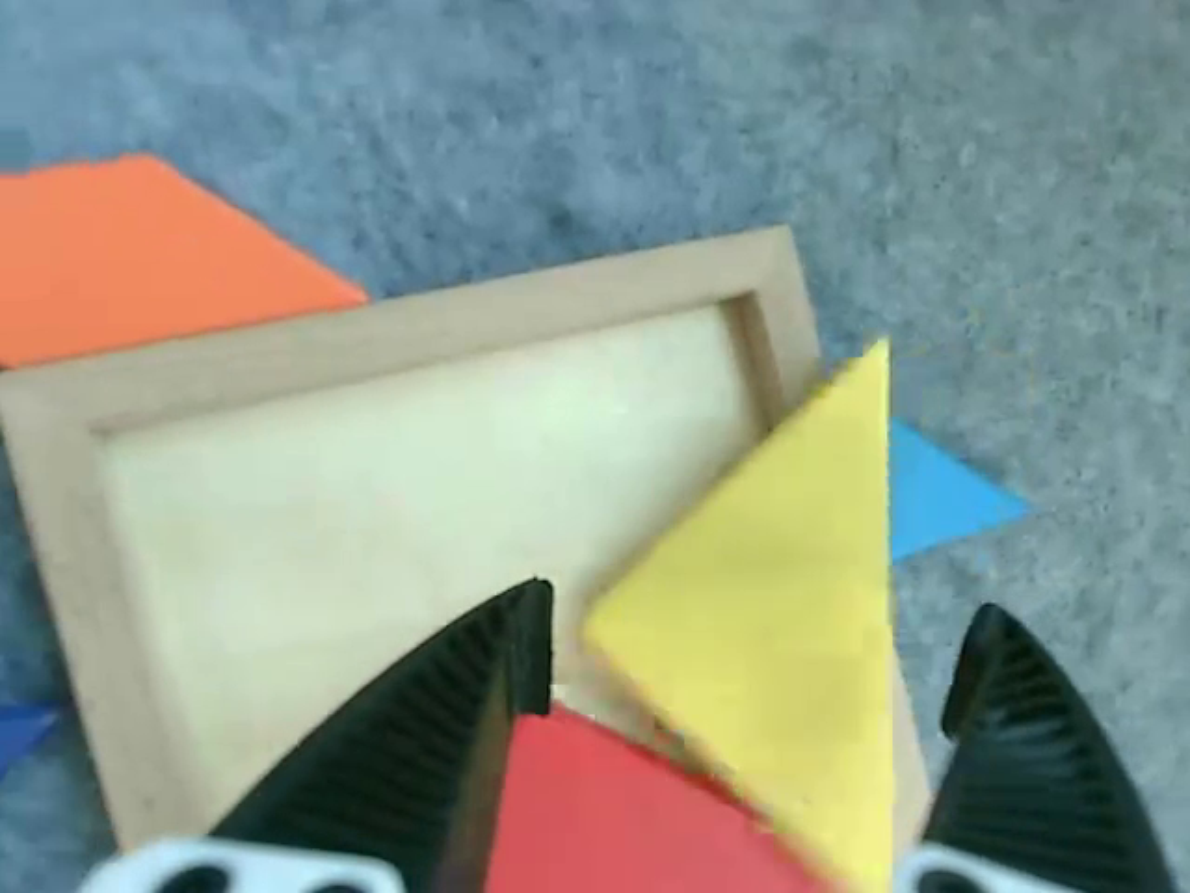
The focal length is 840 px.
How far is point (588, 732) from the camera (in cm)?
12.8
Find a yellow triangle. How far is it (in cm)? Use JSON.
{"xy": [781, 560], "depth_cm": 13.4}
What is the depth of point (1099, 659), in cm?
16.6
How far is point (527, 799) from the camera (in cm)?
12.5
